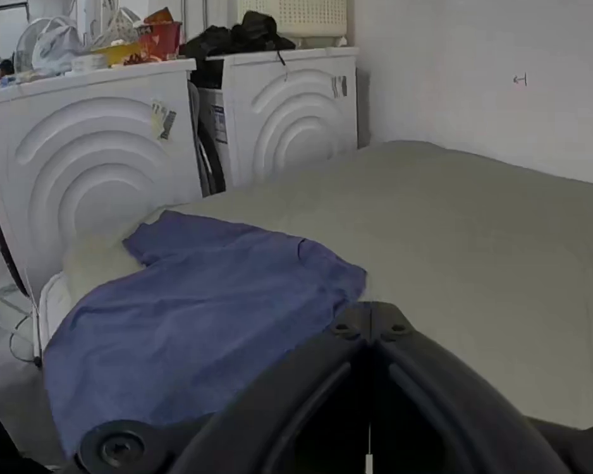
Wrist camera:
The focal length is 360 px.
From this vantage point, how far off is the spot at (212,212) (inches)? 31.6 in
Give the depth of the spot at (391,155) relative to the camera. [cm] 107.4 cm
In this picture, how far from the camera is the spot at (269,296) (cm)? 51.9 cm
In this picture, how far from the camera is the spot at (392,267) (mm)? 563 mm
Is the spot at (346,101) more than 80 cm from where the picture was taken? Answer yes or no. yes
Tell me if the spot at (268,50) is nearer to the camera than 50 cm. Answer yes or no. no
